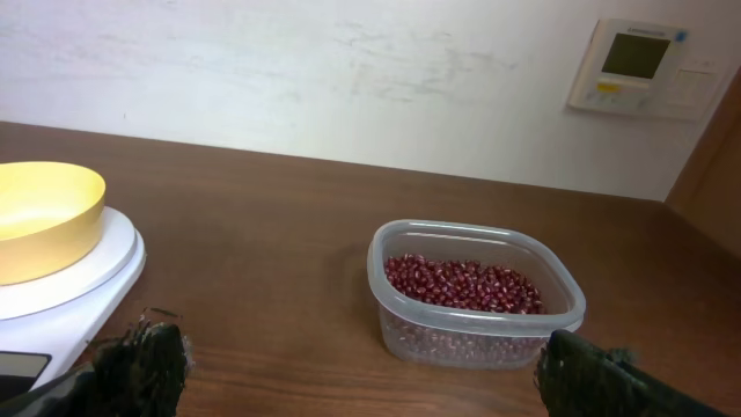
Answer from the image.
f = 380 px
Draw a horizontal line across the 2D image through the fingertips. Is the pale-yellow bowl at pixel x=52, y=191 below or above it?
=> above
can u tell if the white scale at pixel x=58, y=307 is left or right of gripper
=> left
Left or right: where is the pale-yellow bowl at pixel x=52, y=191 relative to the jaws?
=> left
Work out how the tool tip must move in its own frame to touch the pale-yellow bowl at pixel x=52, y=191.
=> left: 27.4 cm / down: 5.0 cm / forward: 22.5 cm
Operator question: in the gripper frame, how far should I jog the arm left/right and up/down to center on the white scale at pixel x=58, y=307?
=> left: 22.2 cm / down: 10.4 cm
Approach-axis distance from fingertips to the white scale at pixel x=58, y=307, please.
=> 13.9 cm
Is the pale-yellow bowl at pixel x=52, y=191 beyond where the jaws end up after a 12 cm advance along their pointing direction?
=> yes
